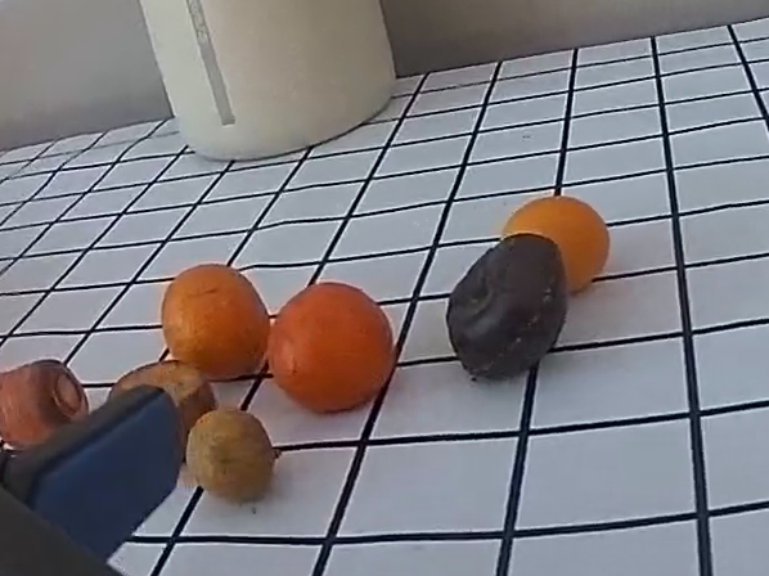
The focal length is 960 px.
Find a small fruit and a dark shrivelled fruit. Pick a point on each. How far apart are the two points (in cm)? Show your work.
Small fruit: at (333, 340), depth ≈ 27.5 cm
Dark shrivelled fruit: at (504, 316), depth ≈ 27.0 cm
Gap in the image plane ≈ 5.0 cm
Depth gap = 27.5 − 27.0 = 0.5 cm
Total distance = √(gap in the image plane² + depth gap²) = √(5.0² + 0.5²) = 5.0 cm
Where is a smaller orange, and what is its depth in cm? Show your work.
Position in the image: (554, 217)
Edge pixels: (525, 203), (602, 268)
Size in the image = √((602 − 525)² + (268 − 203)²) = 101 px
Actual size ≈ 3.3 cm
Depth = focal length × actual size / size in the image = 960 × 3.3 / 101 = 31.4 cm
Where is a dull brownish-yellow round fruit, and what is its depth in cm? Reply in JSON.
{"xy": [226, 450], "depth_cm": 23.9}
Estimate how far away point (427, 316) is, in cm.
32.8
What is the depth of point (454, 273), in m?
0.353
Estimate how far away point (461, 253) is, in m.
0.367
